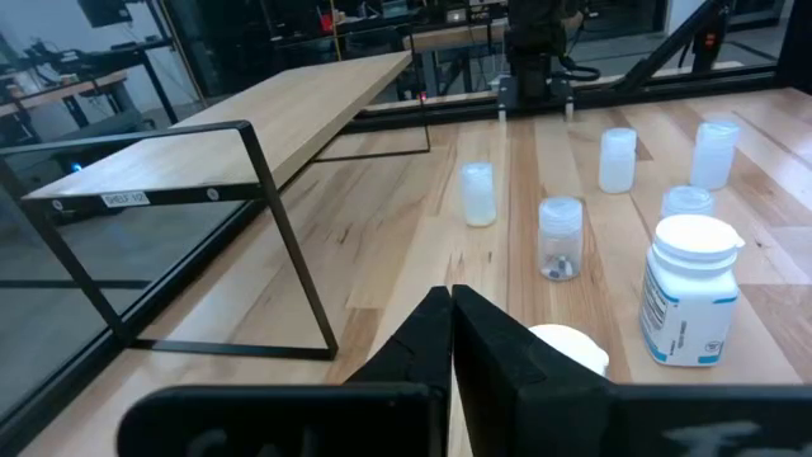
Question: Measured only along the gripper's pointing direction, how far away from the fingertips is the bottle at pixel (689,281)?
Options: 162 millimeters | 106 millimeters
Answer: 106 millimeters

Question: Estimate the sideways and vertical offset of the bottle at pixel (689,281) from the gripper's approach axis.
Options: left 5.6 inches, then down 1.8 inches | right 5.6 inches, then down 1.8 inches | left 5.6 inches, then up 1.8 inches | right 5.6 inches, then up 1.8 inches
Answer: right 5.6 inches, then down 1.8 inches

